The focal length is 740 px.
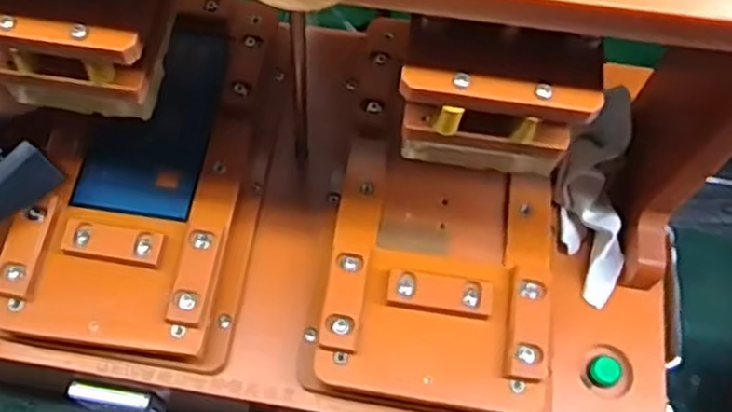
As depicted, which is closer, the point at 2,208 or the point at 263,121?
the point at 2,208

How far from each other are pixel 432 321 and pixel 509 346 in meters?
0.04

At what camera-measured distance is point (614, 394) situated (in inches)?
16.77

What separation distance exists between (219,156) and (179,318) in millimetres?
102

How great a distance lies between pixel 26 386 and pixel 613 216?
1.372ft

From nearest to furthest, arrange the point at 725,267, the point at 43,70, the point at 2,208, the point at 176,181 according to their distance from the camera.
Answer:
the point at 43,70 → the point at 2,208 → the point at 176,181 → the point at 725,267

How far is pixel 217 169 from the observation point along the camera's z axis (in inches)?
17.02

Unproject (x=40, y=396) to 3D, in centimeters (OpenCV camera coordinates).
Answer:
(-23.6, 13.8, 52.0)

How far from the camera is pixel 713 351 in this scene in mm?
561

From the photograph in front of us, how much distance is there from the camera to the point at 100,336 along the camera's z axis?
388 mm

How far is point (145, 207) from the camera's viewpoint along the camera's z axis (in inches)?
16.68

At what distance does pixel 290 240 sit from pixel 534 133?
217 mm

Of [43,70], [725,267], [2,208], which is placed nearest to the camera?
[43,70]

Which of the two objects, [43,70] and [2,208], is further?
[2,208]

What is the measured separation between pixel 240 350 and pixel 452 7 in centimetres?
25.8

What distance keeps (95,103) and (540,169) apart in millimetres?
200

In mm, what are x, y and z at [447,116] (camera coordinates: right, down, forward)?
(32, -35, 293)

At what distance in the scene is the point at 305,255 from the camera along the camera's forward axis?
0.47 m

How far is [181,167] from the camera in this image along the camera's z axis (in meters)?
0.43

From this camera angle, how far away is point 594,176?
442 mm

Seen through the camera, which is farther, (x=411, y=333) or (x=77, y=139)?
(x=77, y=139)

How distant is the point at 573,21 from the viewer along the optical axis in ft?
0.81

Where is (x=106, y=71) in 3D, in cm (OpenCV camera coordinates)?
(-11.0, -5.7, 30.5)
